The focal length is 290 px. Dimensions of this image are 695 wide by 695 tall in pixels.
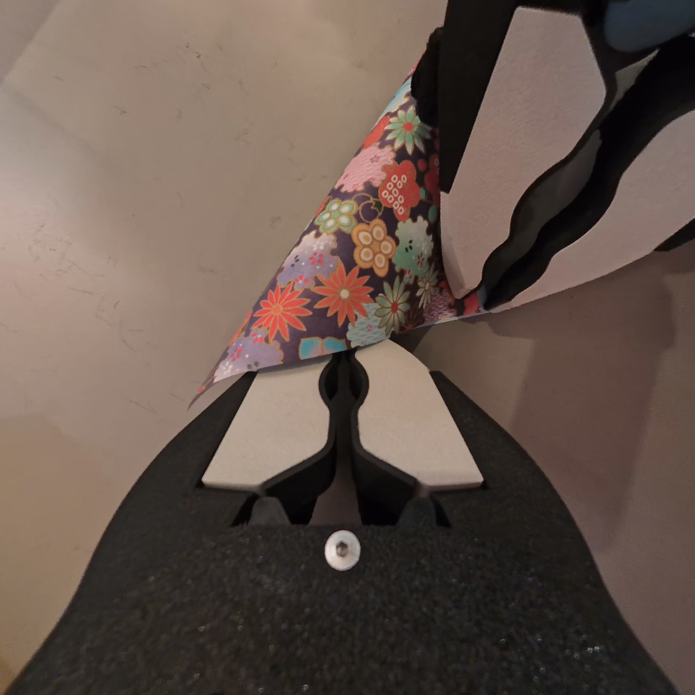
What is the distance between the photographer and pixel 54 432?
15.6 centimetres

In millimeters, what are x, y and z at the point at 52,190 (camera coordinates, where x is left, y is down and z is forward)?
(178, -95, 176)

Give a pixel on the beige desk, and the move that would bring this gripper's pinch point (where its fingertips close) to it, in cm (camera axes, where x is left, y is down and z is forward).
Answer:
(131,188), offset (12.4, -8.3, 2.7)

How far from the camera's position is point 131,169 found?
171 millimetres

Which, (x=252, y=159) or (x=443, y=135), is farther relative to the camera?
(x=252, y=159)

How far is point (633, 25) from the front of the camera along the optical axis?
70 mm

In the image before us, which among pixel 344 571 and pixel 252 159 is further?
pixel 252 159

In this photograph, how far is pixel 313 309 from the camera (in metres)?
0.098

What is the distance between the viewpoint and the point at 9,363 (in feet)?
0.540

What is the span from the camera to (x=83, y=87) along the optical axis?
182 millimetres

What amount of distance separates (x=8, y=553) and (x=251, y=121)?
265 millimetres

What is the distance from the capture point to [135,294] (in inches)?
6.36

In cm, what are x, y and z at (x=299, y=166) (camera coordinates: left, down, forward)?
(2.6, -9.9, 16.0)

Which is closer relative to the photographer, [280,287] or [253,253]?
[280,287]

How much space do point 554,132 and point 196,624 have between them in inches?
4.80

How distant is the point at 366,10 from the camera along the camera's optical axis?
16.7 centimetres

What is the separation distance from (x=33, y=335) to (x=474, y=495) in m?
0.233

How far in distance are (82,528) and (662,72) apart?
0.273 metres
